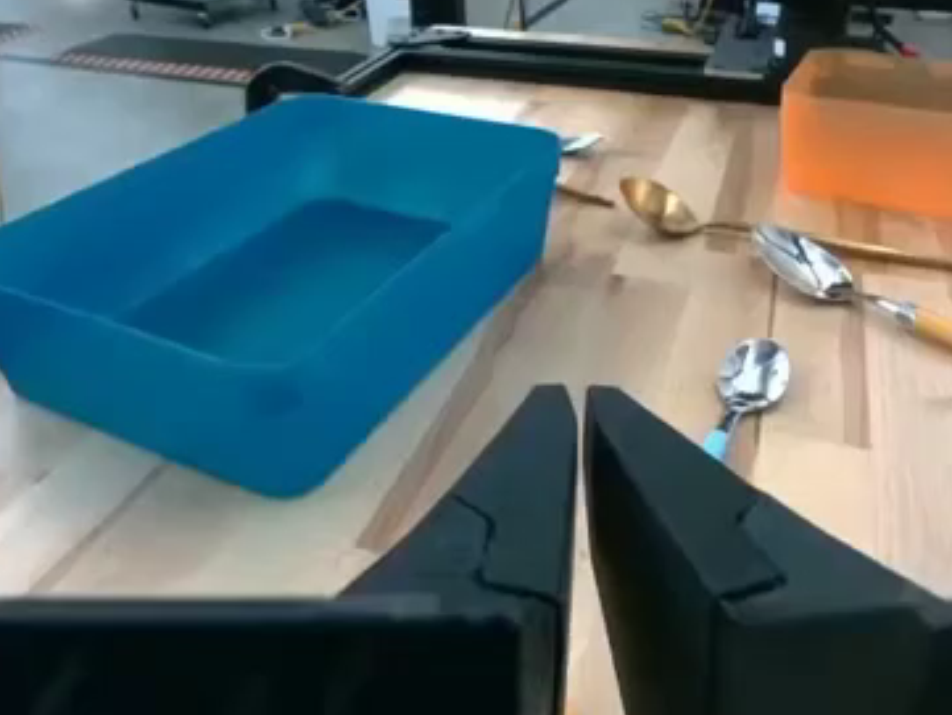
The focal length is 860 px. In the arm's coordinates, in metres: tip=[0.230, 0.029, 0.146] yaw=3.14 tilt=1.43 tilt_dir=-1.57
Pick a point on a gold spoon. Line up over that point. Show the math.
Gold spoon: at (660, 209)
Going straight down, the gripper lands: below the picture
Offset right in the picture ≈ 0.084 m
Offset up in the picture ≈ 0.381 m
Picture right, in the arm's axes = (cos(yaw), sin(yaw)) = (cos(3.14), sin(3.14)) = (-1.000, 0.002)
Picture up, in the arm's axes = (-sin(yaw), cos(yaw)) = (-0.002, -1.000)
Move = offset right × picture right + offset up × picture up = 0.084 × (-1.000, 0.002) + 0.381 × (-0.002, -1.000) = (-0.085, -0.381) m
Goal = tip + move = (0.230, 0.029) + (-0.085, -0.381) = (0.145, -0.352) m
Length of the move = √((-0.085)² + (-0.381)²) = 0.390 m
Lined up already (within 0.02 m)? 0.390 ≥ 0.02, so no
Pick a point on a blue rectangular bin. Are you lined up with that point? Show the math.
Blue rectangular bin: at (225, 302)
Going straight down, the gripper lands: below the picture
Offset right in the picture ≈ -0.155 m
Offset up in the picture ≈ 0.301 m
Picture right, in the arm's axes = (cos(yaw), sin(yaw)) = (cos(3.14), sin(3.14)) = (-1.000, 0.002)
Picture up, in the arm's axes = (-sin(yaw), cos(yaw)) = (-0.002, -1.000)
Move = offset right × picture right + offset up × picture up = -0.155 × (-1.000, 0.002) + 0.301 × (-0.002, -1.000) = (0.154, -0.301) m
Goal = tip + move = (0.230, 0.029) + (0.154, -0.301) = (0.384, -0.272) m
Length of the move = √(0.154² + (-0.301)²) = 0.338 m
Lined up (within 0.02 m)? 0.338 ≥ 0.02, so no
